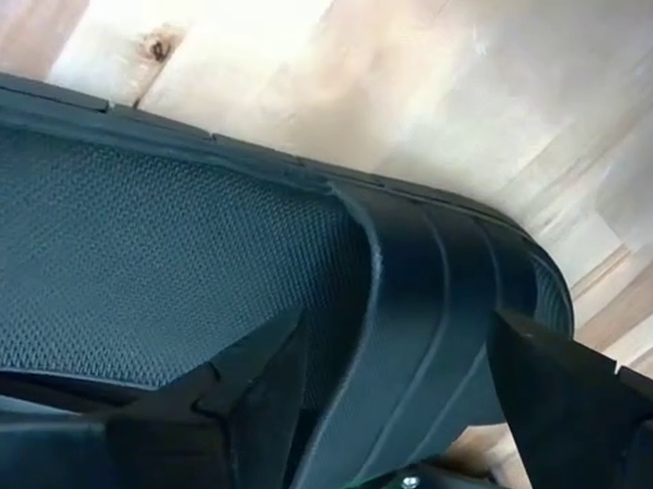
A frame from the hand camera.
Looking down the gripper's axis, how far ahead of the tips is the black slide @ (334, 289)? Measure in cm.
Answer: 3.1
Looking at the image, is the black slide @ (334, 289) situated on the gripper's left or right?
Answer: left
